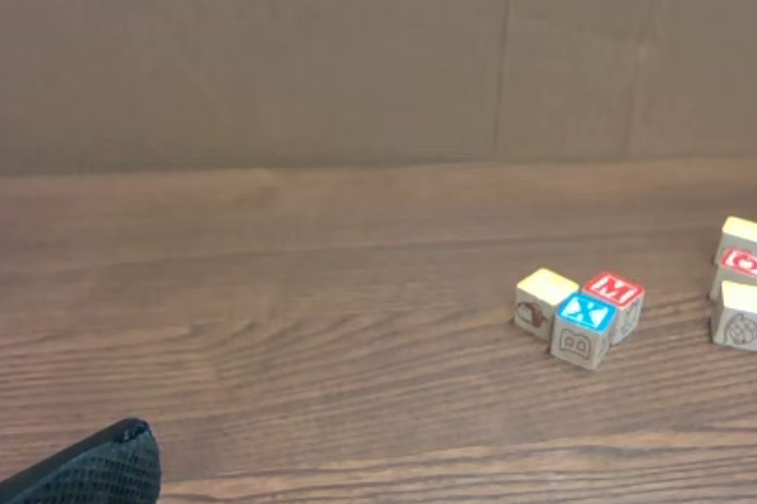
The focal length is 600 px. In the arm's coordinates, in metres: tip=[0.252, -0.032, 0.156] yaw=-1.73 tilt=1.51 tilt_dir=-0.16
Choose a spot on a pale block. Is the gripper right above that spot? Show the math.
Pale block: at (744, 312)
Going straight down, the gripper lands: below the picture
Gap right in the picture ≈ 0.183 m
Gap up in the picture ≈ 0.234 m
Picture right, in the arm's axes = (cos(yaw), sin(yaw)) = (cos(-1.73), sin(-1.73)) = (-0.159, -0.987)
Picture up, in the arm's axes = (-sin(yaw), cos(yaw)) = (0.987, -0.159)
Move = gap right · picture right + gap up · picture up = 0.183 · (-0.159, -0.987) + 0.234 · (0.987, -0.159) = (0.202, -0.218) m
Target = tip + move = (0.252, -0.032) + (0.202, -0.218) = (0.454, -0.250) m
Length of the move = √(0.202² + (-0.218)²) = 0.297 m
Lined up (within 0.02 m)? 0.297 ≥ 0.02, so no
